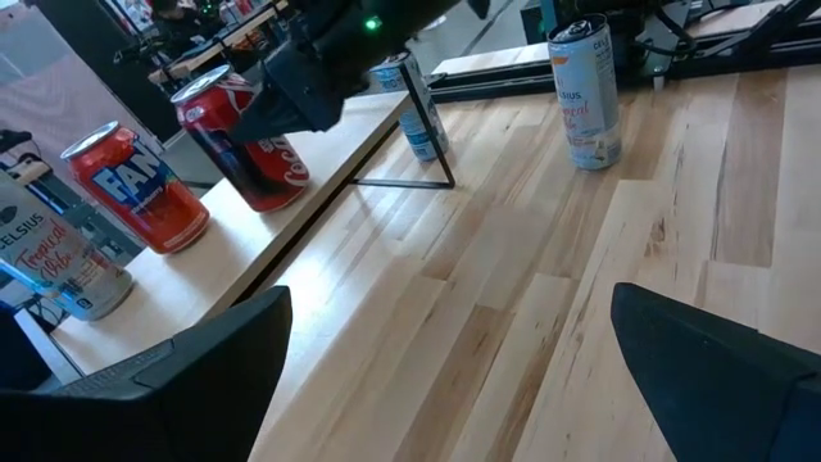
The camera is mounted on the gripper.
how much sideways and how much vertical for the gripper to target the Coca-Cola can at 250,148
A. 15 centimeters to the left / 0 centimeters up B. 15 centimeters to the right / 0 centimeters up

A

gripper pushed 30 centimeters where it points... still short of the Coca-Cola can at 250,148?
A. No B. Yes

A

